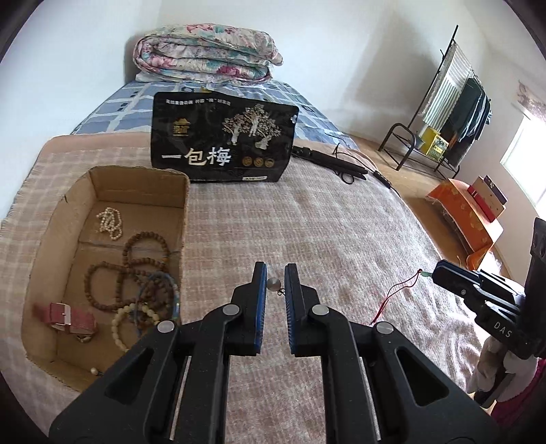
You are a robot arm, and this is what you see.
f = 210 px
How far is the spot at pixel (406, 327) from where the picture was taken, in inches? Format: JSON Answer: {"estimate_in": 10.0}
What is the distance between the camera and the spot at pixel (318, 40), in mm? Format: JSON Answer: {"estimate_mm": 1149}
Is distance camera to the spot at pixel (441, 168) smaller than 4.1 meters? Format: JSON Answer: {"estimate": true}
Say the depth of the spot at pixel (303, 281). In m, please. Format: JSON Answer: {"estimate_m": 0.269}
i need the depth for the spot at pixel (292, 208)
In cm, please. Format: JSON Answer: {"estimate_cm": 36.3}
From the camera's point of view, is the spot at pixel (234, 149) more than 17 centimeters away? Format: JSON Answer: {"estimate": true}
